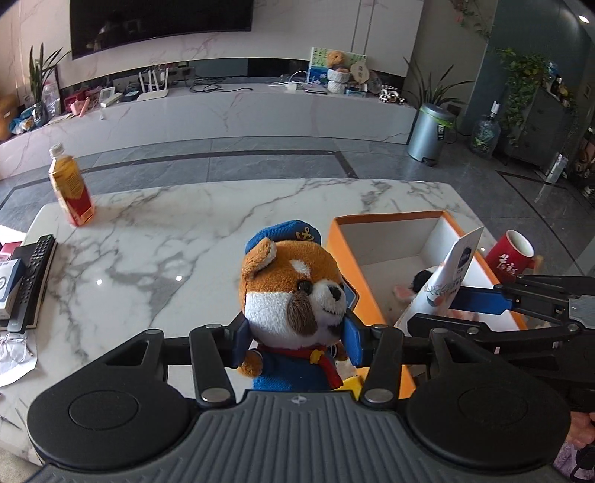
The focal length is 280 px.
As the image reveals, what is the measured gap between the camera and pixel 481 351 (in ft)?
0.233

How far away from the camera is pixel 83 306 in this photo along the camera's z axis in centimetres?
34.4

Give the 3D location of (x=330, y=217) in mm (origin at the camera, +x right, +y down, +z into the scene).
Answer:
(66, -62, 556)

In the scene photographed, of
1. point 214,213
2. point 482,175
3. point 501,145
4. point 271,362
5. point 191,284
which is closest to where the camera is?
point 271,362

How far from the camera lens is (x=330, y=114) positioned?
5.443 ft

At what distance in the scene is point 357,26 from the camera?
55.53 inches

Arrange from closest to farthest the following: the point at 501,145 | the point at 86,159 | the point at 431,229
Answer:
1. the point at 431,229
2. the point at 86,159
3. the point at 501,145

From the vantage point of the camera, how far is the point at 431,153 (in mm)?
1692

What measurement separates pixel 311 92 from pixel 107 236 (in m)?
1.538

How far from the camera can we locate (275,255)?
12.9 cm

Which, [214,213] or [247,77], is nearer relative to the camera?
[214,213]

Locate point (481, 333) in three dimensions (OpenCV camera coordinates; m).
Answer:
(0.095, 0.044, 0.117)

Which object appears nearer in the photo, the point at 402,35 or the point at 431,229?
the point at 431,229

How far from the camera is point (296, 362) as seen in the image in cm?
12.3

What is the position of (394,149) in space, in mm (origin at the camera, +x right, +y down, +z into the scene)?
(687, -711, 1822)

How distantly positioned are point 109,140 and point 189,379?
177.2 centimetres

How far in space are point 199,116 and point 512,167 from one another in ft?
9.680

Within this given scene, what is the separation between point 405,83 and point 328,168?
112.9 cm

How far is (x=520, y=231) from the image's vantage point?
4.539 feet

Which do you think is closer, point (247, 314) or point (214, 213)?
point (247, 314)

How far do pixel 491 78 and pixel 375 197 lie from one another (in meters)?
2.452

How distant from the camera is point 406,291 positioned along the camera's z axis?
1.235 feet

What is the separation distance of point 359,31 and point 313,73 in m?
0.468
